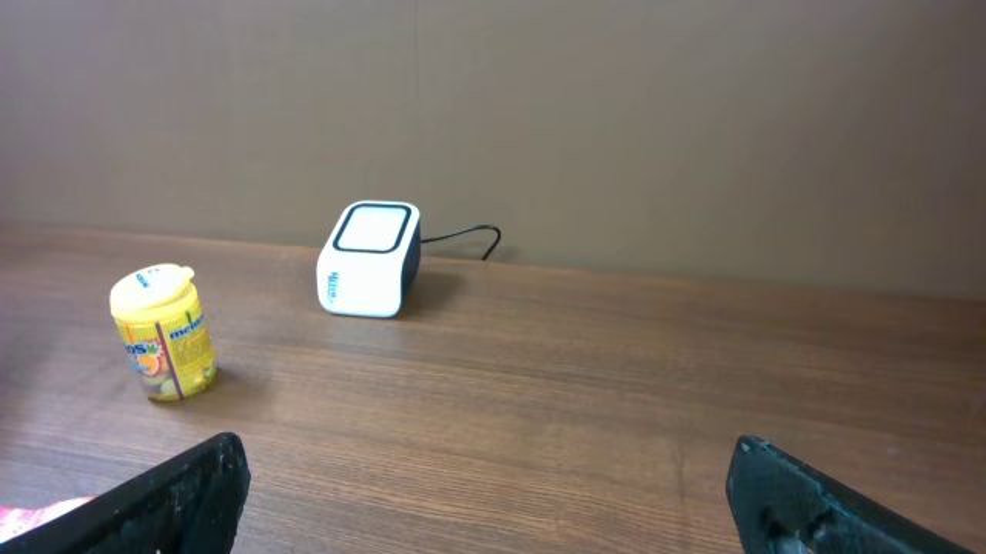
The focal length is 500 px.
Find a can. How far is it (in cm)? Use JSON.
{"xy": [156, 307], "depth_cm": 36.3}
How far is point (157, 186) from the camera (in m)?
0.721
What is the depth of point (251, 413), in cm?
38.6
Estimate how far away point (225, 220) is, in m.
0.723
